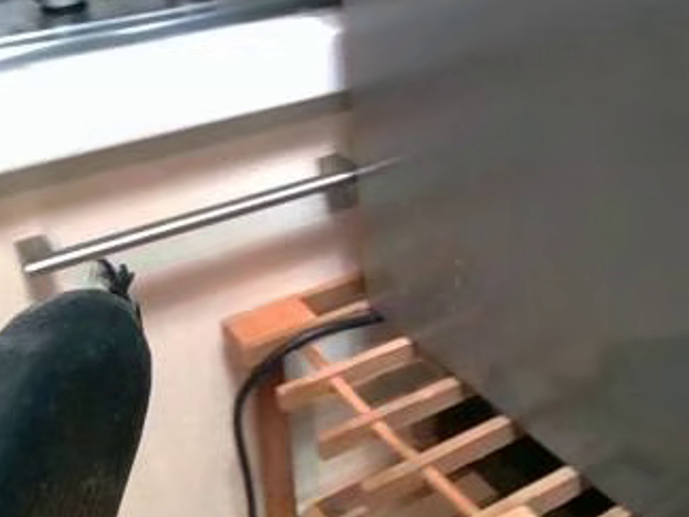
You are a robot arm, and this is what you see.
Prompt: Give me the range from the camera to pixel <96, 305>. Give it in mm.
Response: 88 millimeters

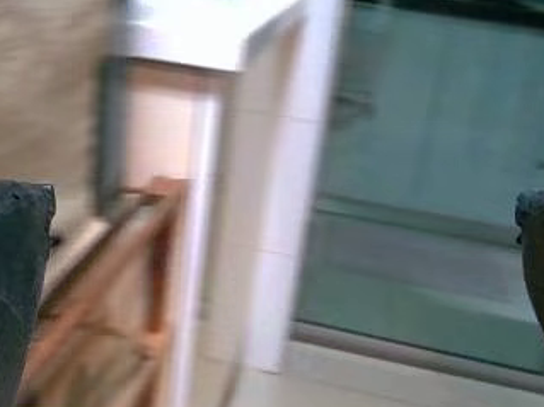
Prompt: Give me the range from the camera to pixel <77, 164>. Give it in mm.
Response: 470 millimeters

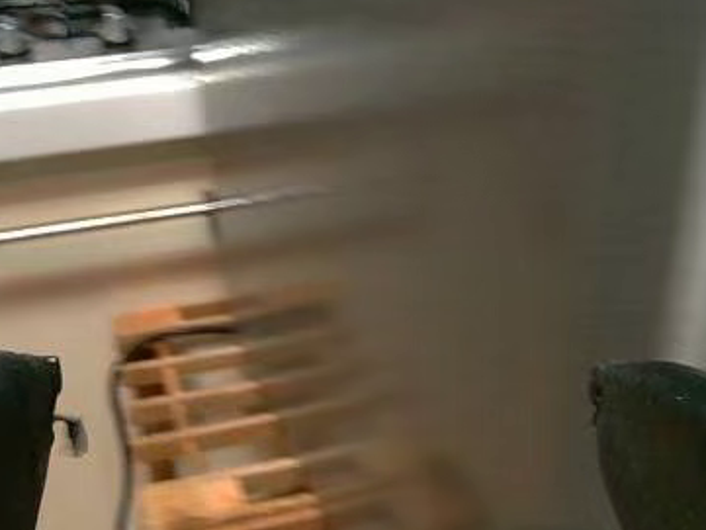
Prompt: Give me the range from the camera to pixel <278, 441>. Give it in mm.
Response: 474 millimeters

